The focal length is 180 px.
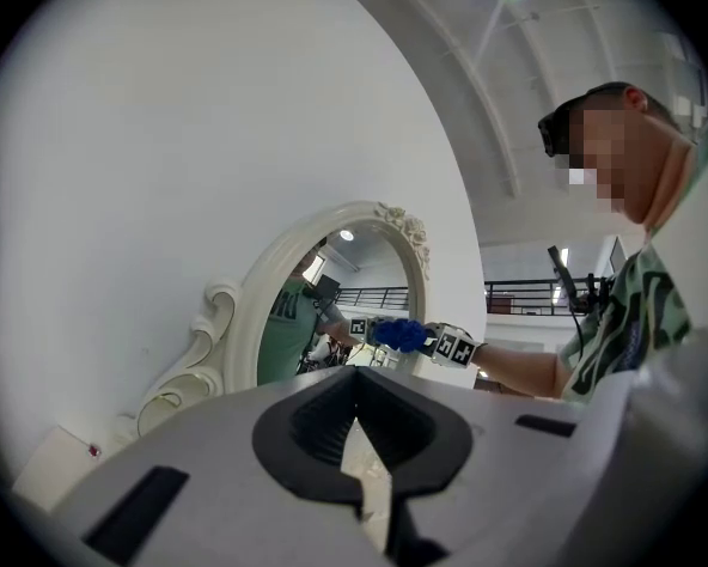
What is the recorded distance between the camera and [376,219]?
0.42 meters

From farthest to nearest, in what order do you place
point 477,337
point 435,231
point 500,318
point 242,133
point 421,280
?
1. point 500,318
2. point 477,337
3. point 435,231
4. point 421,280
5. point 242,133

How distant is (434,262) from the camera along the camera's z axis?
712mm

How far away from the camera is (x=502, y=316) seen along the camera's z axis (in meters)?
2.88

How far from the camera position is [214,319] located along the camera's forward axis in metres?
0.22

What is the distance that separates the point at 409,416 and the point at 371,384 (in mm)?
30

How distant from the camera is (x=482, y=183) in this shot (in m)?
3.76

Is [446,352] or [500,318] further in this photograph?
[500,318]

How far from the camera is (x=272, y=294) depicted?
26.7cm

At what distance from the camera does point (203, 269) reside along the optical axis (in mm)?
231

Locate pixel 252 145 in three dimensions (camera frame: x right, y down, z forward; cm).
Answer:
(-19.3, -26.1, 26.4)

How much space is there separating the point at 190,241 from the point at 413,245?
0.52 meters

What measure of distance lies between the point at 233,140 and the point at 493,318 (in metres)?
4.14

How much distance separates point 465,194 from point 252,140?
1.50 meters

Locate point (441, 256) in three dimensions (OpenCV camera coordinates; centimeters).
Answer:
(40.0, -12.1, 76.8)

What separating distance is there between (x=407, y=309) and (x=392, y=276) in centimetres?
12.7

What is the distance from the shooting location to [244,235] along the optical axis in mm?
270

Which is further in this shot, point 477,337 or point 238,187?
point 477,337

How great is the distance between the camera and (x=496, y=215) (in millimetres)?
4119

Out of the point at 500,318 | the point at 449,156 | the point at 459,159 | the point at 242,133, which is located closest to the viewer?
the point at 242,133

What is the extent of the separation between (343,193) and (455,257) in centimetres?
75.9

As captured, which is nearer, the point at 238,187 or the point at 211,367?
the point at 211,367

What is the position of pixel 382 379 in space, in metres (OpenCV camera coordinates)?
(0.015, 0.052, 0.091)
